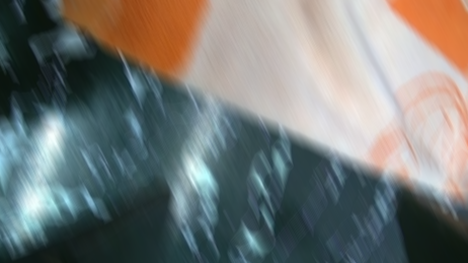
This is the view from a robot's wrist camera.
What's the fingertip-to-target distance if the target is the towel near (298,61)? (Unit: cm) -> 10.6
